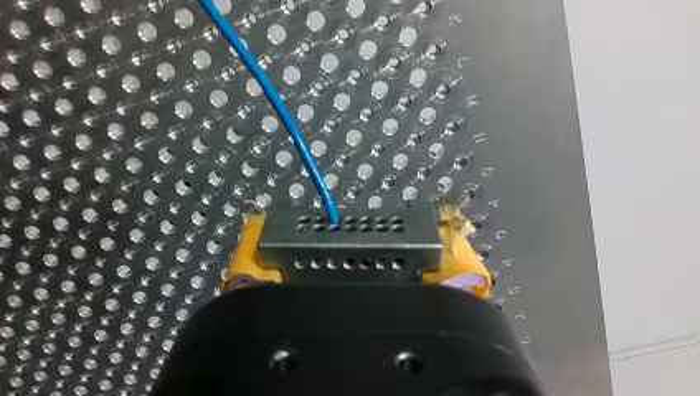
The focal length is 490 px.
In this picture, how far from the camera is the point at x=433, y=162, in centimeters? About 26.7 cm
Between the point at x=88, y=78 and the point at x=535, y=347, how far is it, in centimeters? About 30.5 cm
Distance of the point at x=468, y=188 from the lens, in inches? About 10.7 in
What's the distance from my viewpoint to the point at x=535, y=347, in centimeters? About 31.8 cm
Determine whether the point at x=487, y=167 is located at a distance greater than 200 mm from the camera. Yep
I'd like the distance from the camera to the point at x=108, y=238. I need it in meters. About 0.296 m
